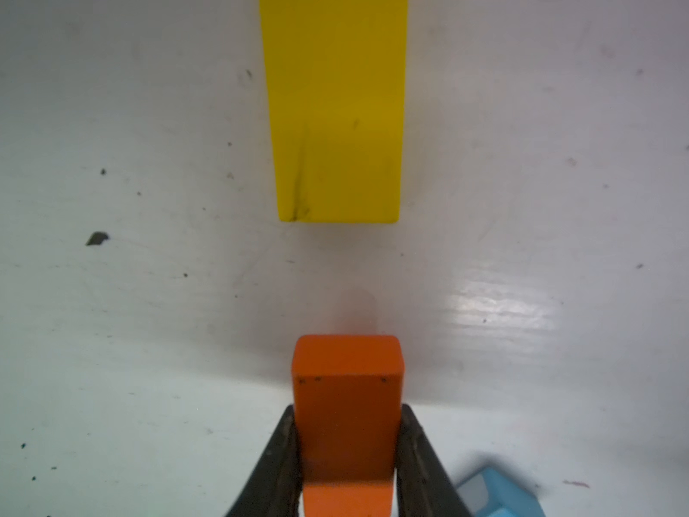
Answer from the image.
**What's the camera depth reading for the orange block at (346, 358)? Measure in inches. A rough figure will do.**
3

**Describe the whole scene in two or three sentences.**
Dark gripper fingers hold an orange block above a pale, scuffed surface. A yellow block-like object extends in from the top edge, and part of a light blue object shows at the bottom. Small dark specks are scattered over the surface.

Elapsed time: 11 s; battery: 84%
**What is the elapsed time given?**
The elapsed time is 11 s.

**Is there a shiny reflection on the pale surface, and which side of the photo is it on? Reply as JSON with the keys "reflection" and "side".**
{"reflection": true, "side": "right"}

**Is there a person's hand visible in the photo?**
No, there is no hand in view.

